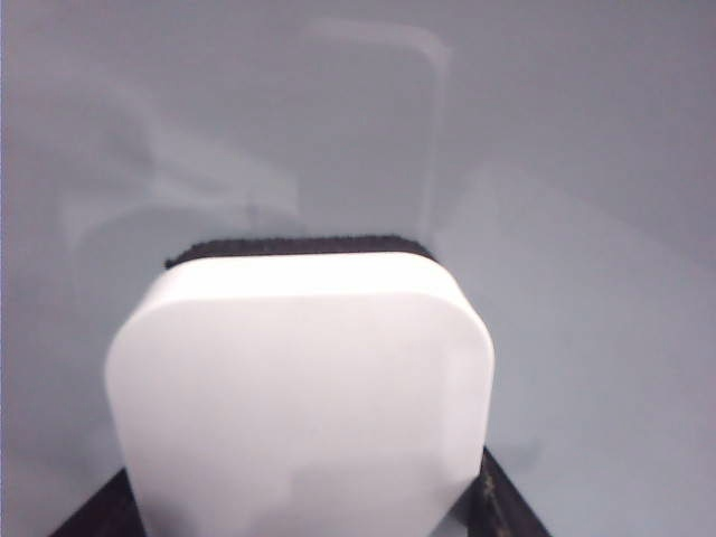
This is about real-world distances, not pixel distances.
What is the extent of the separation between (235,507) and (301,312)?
0.039 meters

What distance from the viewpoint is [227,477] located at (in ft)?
0.273

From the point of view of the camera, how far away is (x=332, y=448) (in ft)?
0.269

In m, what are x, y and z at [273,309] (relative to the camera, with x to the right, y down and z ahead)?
(-0.013, 0.006, 0.071)

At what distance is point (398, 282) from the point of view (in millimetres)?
74

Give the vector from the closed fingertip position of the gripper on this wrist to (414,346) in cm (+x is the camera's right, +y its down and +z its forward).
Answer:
(1.6, -2.5, -2.1)

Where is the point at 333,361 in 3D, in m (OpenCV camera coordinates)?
(-0.004, 0.014, 0.075)

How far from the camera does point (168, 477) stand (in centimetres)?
8.2

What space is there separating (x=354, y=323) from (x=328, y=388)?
12 millimetres

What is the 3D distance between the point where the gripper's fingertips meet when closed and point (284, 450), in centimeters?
1.6

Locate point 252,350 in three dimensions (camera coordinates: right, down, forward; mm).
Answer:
(-16, 12, 74)

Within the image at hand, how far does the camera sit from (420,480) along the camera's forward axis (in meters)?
0.087

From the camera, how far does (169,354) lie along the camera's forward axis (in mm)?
73

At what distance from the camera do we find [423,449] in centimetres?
8.3

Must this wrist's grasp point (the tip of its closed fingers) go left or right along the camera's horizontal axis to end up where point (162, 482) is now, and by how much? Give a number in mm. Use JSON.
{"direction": "left", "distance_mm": 23}

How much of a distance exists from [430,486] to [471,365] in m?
0.025

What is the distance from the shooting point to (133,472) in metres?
0.080

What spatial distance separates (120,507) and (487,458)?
64mm

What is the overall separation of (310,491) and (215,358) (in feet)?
0.098

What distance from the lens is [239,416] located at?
0.079 meters
